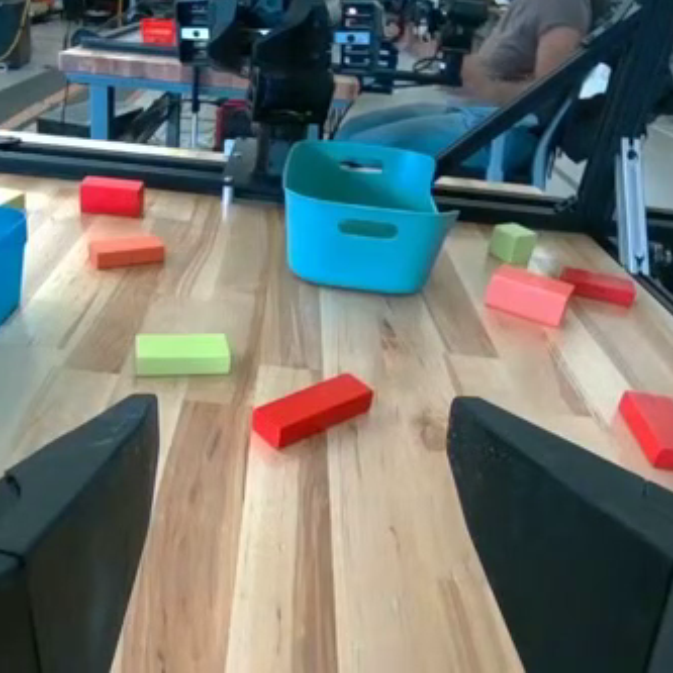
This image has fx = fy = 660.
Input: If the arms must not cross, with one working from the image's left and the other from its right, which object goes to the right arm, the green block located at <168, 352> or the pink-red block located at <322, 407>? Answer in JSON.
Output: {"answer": "the pink-red block"}
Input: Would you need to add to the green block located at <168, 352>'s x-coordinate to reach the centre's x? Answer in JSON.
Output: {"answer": "yes"}
